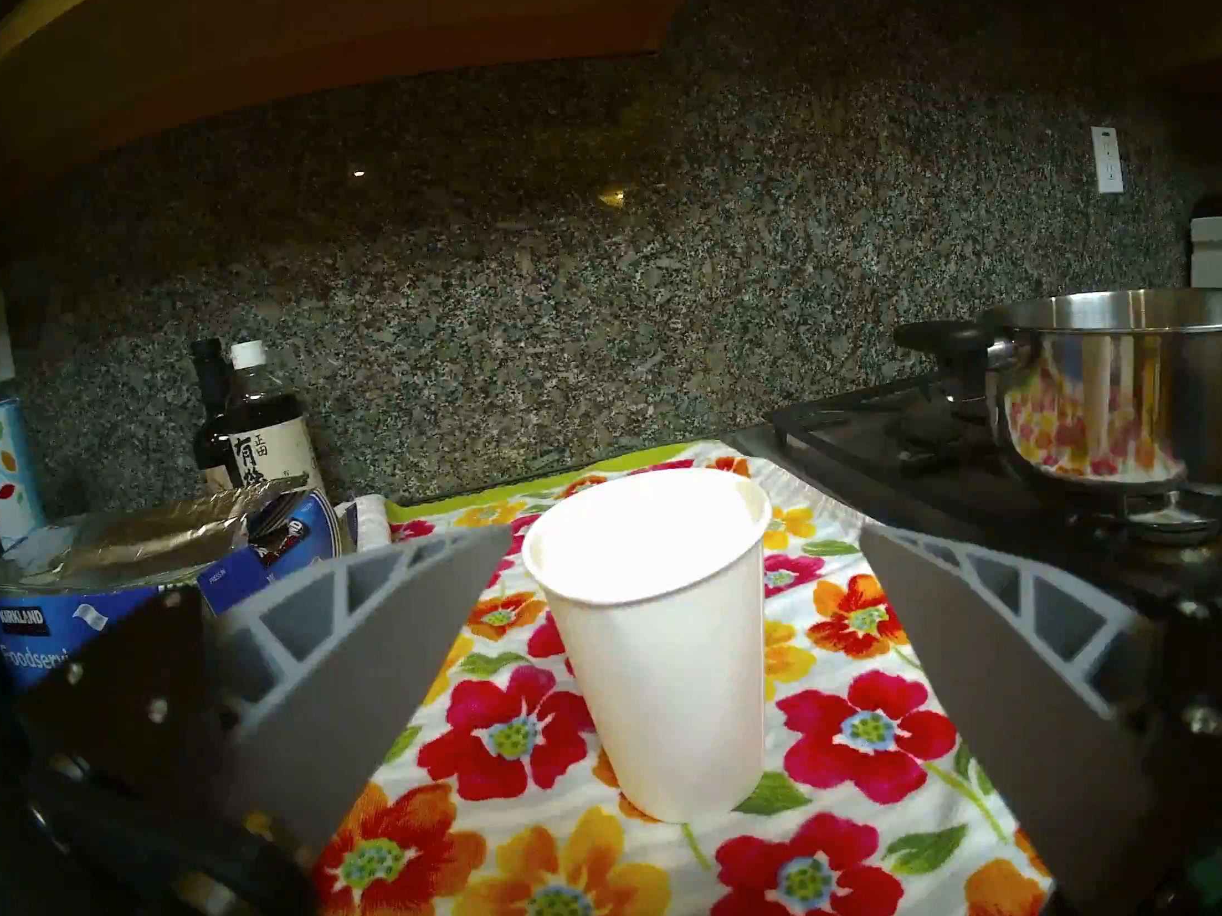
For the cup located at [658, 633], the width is 0.065 m.
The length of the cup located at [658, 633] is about 0.124 m.
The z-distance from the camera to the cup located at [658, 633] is 0.145 m.
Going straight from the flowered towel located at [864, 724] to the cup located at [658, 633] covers 0.122 m.
